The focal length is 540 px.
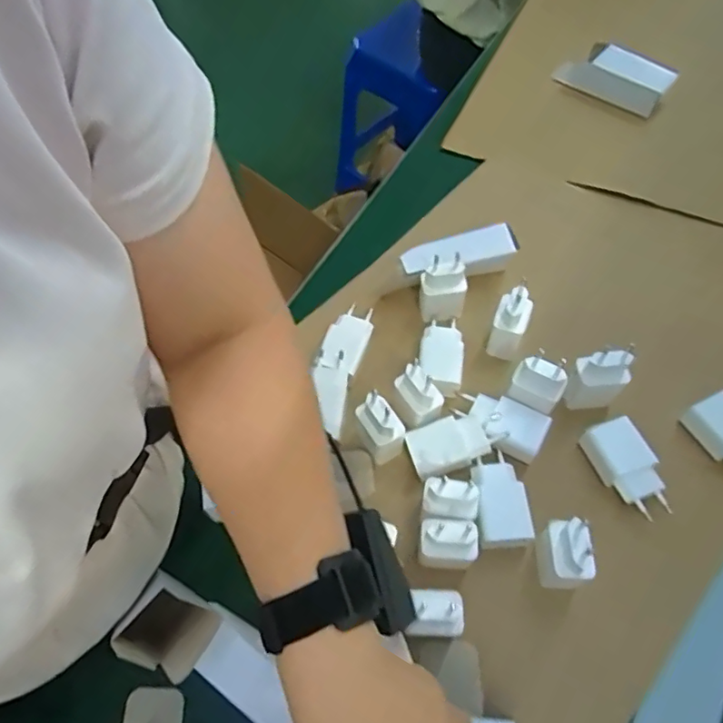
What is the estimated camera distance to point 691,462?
1.522 ft

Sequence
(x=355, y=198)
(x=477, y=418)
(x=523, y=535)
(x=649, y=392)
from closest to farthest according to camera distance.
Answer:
(x=523, y=535), (x=477, y=418), (x=649, y=392), (x=355, y=198)

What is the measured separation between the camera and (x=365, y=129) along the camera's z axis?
1.378 metres

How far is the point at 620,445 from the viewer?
1.432 feet

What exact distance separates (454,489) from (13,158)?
32.0 centimetres

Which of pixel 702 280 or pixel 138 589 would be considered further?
pixel 702 280

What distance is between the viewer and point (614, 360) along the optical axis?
434 millimetres

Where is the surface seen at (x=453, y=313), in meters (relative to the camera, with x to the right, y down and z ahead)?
(0.086, -0.044, 0.521)

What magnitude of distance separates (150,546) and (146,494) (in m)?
0.036

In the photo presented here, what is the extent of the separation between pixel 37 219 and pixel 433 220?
0.697 meters

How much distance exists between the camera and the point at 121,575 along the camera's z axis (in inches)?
12.96

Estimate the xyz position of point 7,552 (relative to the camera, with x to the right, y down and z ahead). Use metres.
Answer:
(-0.132, 0.071, 0.194)

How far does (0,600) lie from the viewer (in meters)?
0.204

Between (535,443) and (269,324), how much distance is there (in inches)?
10.14

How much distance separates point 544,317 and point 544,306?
0.041ft

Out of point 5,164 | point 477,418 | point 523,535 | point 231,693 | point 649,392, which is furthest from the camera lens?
point 649,392

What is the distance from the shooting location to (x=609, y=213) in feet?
2.069

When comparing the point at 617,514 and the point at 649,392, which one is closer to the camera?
the point at 617,514

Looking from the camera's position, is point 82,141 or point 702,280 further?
point 702,280

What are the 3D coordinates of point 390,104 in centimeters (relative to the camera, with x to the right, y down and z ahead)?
(6.3, -57.5, 127.3)

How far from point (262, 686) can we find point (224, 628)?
0.146ft

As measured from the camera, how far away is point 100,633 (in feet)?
1.081

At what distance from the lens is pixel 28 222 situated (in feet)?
0.521
